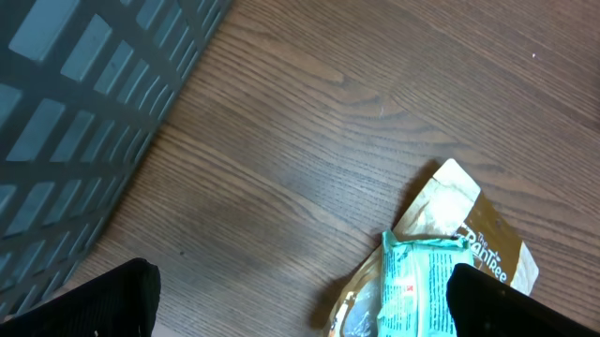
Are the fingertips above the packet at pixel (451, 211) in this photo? no
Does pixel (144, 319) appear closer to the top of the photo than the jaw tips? no
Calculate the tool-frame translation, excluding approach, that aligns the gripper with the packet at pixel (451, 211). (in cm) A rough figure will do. right 13cm, down 8cm
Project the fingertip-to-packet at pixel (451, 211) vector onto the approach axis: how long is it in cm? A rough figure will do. 15cm
